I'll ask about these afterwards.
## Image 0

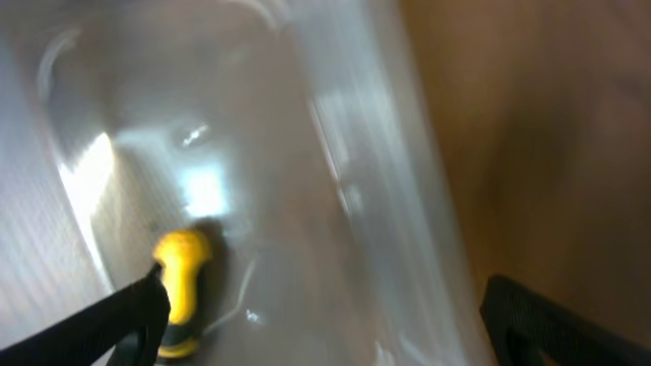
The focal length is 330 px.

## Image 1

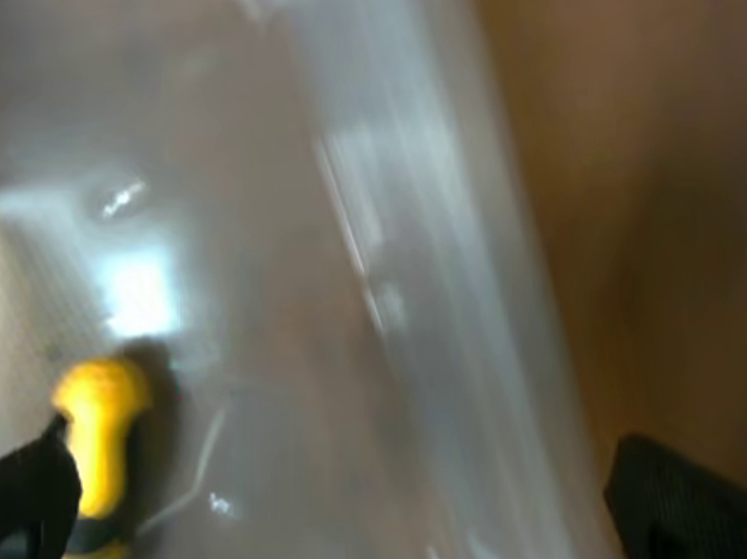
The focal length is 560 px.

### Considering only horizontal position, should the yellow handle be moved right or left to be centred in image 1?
Right.

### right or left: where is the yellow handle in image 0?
Left.

